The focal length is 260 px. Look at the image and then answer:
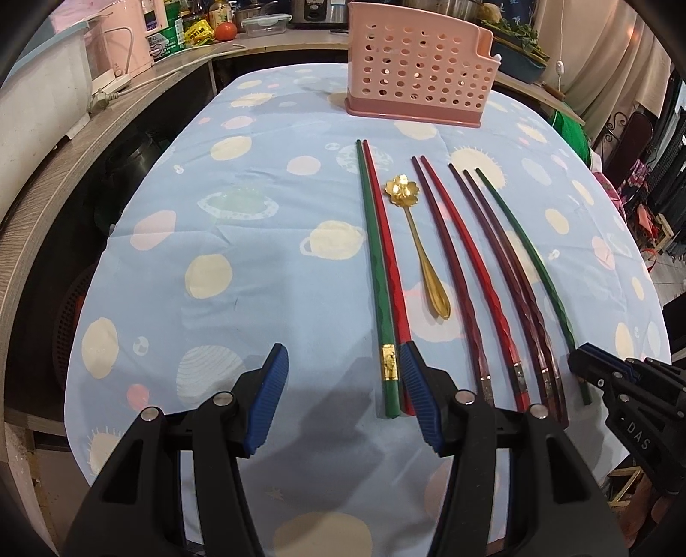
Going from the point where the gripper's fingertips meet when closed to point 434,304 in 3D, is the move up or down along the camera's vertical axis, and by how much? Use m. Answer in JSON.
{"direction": "up", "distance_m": 0.019}

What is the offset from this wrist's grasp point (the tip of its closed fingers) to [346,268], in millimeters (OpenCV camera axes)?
(2, -41, 36)

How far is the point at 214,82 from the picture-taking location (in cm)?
46.2

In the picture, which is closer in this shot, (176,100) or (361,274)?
(361,274)

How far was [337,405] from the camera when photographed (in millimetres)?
125

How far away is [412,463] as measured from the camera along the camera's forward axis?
4.31 inches

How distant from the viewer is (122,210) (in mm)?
357

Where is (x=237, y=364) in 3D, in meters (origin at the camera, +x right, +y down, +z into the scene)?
(-0.059, 0.048, 0.133)

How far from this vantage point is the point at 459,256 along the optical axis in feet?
0.572

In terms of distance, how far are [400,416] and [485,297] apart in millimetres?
96

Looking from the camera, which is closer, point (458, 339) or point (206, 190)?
point (458, 339)

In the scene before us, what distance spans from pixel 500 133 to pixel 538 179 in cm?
9.8

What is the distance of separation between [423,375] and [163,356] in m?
0.147

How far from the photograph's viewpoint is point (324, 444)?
0.115 metres

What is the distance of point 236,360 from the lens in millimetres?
134

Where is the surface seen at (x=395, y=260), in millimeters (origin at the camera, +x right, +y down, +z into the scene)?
(34, -11, 169)

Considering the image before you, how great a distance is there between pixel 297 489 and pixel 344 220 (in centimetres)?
17.3

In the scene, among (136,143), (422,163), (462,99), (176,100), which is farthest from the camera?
(176,100)

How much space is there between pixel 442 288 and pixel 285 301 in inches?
3.84

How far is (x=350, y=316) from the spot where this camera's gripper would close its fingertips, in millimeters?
24

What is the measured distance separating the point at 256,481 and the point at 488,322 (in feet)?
0.545

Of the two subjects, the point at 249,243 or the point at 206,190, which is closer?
the point at 249,243

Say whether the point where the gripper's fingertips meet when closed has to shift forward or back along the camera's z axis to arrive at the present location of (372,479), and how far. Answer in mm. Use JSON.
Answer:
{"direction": "back", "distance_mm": 25}

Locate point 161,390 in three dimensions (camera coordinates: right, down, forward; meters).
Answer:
(-0.109, 0.067, 0.120)

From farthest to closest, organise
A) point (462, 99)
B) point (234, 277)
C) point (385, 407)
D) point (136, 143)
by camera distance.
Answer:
point (136, 143)
point (462, 99)
point (234, 277)
point (385, 407)

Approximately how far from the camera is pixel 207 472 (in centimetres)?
4.5

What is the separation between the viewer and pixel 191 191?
0.200 metres
